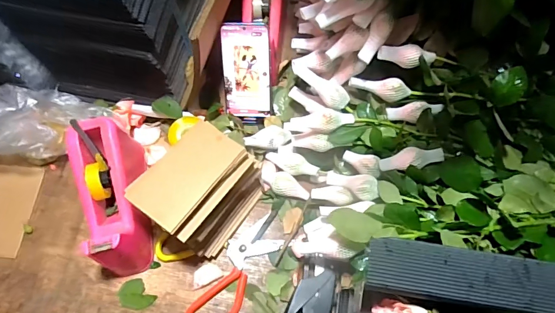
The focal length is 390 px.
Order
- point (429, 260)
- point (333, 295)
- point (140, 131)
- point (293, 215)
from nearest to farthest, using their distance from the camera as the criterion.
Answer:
point (429, 260), point (333, 295), point (293, 215), point (140, 131)

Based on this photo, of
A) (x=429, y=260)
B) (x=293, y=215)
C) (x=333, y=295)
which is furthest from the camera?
(x=293, y=215)

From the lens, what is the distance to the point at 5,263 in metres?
0.55

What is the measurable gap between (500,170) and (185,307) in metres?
0.46

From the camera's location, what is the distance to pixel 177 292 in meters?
0.54

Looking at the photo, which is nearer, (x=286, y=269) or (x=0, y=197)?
(x=286, y=269)

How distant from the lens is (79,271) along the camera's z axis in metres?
0.55

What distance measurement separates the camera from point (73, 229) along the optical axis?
1.889ft

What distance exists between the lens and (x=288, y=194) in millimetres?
574

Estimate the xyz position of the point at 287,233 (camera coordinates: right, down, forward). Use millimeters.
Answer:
(14, 113, 564)

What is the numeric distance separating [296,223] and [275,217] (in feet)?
0.11

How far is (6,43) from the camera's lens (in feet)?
1.83

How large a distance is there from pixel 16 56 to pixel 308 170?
47.1 centimetres

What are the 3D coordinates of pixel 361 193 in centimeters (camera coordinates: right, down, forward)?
(11.2, 4.9, 51.0)

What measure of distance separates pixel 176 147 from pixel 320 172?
0.702ft

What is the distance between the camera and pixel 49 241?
56.2 cm

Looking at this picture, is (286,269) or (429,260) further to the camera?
(286,269)

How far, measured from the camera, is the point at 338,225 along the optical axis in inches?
17.57

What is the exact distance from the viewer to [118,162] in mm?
525

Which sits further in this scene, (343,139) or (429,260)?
(343,139)

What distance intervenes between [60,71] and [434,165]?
595 mm

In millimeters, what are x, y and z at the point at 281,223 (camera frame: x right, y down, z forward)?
(7, 99, 571)

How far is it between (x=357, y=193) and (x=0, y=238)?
54.7 cm
